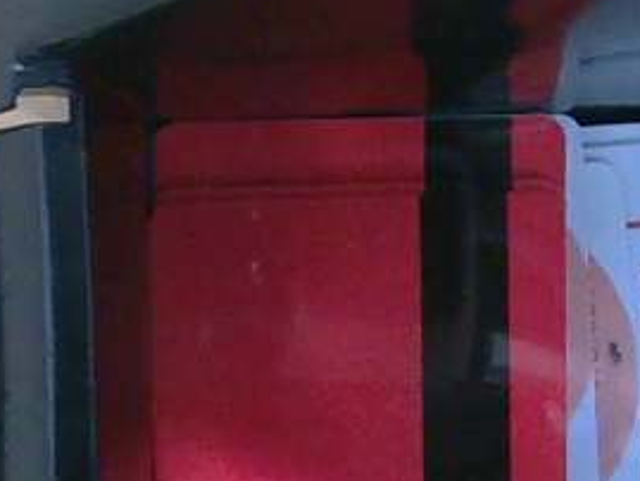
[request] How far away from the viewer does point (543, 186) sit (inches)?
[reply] 4.8 in
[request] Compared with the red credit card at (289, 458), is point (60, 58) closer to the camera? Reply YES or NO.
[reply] YES
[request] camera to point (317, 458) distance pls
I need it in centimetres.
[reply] 11.5 cm
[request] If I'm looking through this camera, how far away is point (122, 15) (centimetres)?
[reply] 7.4 cm
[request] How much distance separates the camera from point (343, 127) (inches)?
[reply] 4.6 in
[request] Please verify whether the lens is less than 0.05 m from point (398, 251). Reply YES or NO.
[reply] NO
